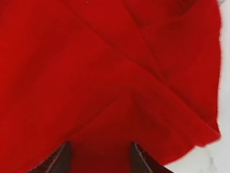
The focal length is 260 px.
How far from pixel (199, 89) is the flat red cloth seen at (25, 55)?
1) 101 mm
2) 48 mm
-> 1)
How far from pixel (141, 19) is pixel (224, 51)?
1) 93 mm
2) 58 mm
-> 2)
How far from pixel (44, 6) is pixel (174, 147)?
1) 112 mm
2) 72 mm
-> 1)
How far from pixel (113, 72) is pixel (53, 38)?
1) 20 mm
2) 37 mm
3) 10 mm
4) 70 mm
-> 2)
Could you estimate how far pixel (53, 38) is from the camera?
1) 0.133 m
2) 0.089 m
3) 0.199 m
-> 1)
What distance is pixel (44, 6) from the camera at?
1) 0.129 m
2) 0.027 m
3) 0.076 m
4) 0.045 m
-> 1)
